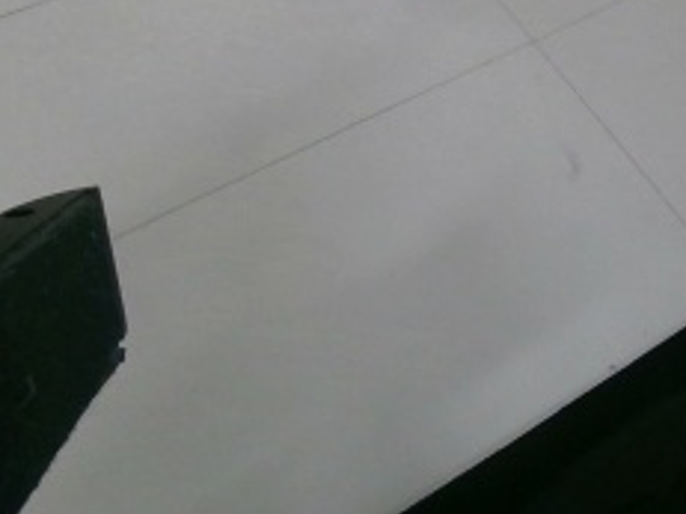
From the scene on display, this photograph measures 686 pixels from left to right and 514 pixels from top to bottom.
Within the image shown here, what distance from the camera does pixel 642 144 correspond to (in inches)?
8.21

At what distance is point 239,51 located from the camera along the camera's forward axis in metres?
0.22

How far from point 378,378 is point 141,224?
0.270 ft

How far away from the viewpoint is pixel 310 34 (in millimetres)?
223

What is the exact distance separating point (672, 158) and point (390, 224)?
0.322 ft

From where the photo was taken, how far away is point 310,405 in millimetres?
172

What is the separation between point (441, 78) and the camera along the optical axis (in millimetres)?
217

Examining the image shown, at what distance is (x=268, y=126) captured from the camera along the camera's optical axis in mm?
207

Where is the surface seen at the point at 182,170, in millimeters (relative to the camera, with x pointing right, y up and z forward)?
(-48, 26, 200)

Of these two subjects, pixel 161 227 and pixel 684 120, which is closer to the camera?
pixel 161 227

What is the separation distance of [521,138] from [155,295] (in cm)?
12.3

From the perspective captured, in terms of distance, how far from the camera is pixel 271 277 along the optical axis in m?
0.19

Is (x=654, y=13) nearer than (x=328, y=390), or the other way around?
(x=328, y=390)

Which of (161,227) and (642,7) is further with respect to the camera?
(642,7)

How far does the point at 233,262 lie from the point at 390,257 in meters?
0.05

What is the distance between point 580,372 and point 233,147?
0.407 feet

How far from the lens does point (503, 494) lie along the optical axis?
0.17m

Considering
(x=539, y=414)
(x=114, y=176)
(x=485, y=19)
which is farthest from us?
(x=485, y=19)

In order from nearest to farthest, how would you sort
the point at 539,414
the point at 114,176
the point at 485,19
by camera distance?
the point at 539,414, the point at 114,176, the point at 485,19

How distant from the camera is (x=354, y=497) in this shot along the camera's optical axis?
0.16 m

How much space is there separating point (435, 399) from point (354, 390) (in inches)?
0.87

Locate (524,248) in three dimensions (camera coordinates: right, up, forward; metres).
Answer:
(0.055, 0.003, 0.193)

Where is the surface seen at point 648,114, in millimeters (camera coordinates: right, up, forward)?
(104, 48, 213)
